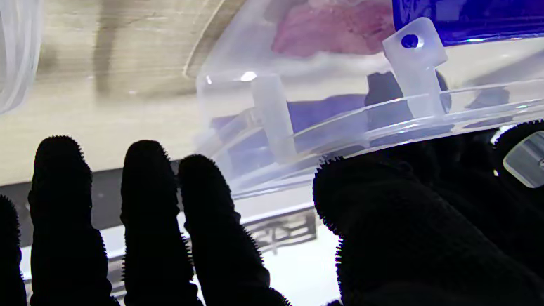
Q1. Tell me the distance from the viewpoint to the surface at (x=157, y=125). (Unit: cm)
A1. 29.4

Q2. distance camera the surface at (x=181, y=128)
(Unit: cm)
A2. 31.8

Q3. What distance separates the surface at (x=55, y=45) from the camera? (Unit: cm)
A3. 13.6

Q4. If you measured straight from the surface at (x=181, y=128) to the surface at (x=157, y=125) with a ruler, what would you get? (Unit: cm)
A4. 2.8

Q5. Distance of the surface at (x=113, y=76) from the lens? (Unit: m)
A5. 0.180

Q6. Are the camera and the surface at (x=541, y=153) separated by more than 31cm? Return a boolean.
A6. False

